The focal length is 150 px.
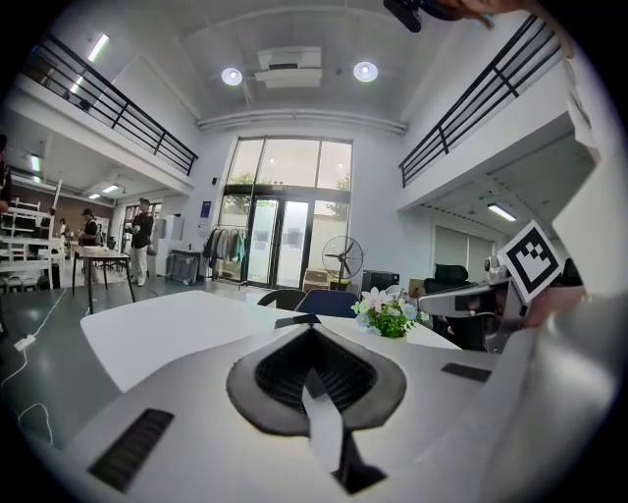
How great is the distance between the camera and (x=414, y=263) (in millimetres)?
3316

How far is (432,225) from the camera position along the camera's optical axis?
3.315m

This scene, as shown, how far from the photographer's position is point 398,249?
10.989 feet

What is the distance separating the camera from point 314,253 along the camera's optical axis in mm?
3688

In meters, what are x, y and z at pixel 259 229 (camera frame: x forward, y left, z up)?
(3.737, 1.365, 0.578)

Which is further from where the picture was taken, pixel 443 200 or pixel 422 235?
pixel 422 235

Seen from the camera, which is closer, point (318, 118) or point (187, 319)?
point (187, 319)

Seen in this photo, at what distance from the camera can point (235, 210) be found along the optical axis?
12.341ft

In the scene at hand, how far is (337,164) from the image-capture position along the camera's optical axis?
147.31 inches

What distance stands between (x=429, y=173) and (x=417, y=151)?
1136mm

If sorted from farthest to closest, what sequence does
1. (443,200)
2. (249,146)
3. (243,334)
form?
(249,146) > (443,200) > (243,334)

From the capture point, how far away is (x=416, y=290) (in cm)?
304.5

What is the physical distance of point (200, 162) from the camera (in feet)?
11.633

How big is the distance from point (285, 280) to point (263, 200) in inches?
86.67

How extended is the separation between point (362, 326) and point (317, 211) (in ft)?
11.884

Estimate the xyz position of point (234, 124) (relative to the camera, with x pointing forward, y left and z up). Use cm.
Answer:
(338.8, 237.4, 389.9)

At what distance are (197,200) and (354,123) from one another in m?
4.952

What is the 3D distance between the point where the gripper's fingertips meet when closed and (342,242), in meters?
2.717

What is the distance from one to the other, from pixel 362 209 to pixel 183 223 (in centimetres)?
491.7

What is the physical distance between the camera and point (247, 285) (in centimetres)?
365.6

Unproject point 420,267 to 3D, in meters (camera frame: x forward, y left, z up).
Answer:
(3.304, -2.803, -0.421)

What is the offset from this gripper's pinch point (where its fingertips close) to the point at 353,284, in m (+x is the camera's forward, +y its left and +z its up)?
(3.160, -0.954, -0.703)

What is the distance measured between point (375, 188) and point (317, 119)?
8.484 ft

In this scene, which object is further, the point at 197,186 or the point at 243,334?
the point at 197,186

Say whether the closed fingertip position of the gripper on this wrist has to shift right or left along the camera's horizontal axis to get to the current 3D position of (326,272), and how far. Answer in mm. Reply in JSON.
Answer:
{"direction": "right", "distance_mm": 313}

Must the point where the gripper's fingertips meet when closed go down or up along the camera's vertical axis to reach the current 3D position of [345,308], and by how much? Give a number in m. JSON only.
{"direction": "down", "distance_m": 0.279}

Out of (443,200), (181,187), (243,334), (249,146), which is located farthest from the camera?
(249,146)
